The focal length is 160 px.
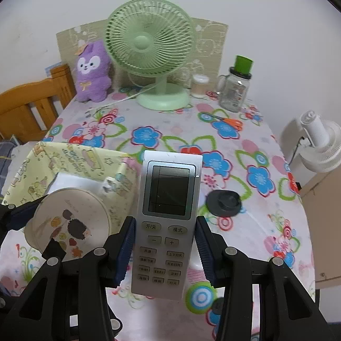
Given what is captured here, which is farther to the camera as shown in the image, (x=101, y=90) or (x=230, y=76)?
(x=101, y=90)

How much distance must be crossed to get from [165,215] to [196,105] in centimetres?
44.8

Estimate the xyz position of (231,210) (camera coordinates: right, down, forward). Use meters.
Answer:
(0.111, 0.071, 0.272)

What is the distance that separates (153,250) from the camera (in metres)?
0.107

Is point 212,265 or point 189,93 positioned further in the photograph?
point 189,93

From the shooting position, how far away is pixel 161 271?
0.104m

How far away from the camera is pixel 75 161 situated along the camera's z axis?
0.797 ft

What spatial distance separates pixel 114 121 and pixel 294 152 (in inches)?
29.80

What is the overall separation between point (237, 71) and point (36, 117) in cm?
90.4

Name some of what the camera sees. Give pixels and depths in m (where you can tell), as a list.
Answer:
- floral tablecloth (219, 147): 0.373 m
- grey remote control (169, 210): 0.112 m
- box (72, 160): 0.241 m
- white plug (110, 185)
- black round cap (223, 202): 0.270 m

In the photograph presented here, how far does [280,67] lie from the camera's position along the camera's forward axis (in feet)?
1.410

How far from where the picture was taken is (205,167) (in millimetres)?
335

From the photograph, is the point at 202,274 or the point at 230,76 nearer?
the point at 202,274

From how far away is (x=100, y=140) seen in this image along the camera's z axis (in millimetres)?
366

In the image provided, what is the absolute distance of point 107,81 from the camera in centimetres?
44.3

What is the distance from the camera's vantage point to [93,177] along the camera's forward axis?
0.268 m

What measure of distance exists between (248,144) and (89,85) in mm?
509

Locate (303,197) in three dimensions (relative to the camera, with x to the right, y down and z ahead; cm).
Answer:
(117.0, 22.0, 105.2)
